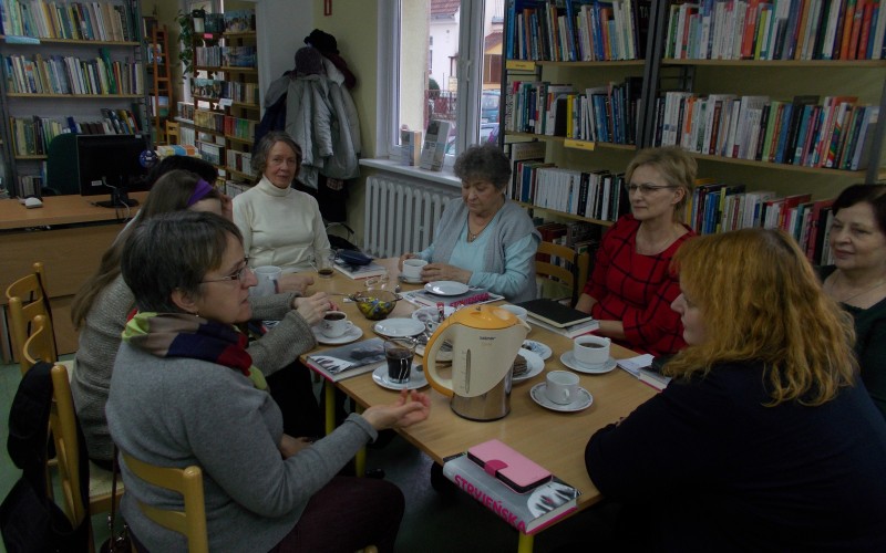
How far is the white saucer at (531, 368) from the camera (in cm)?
176.1
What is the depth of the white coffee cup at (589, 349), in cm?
177.6
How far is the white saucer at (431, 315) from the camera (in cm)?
210.9
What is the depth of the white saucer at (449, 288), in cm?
235.4
